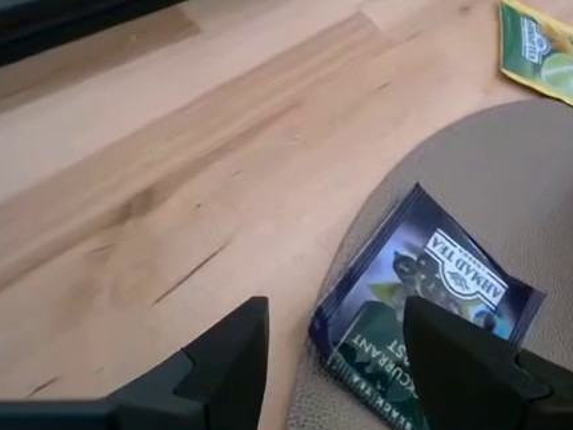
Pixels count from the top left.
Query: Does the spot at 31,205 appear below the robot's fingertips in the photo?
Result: no
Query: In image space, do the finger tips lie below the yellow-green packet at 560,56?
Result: yes
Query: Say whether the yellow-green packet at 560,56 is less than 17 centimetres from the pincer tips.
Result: no
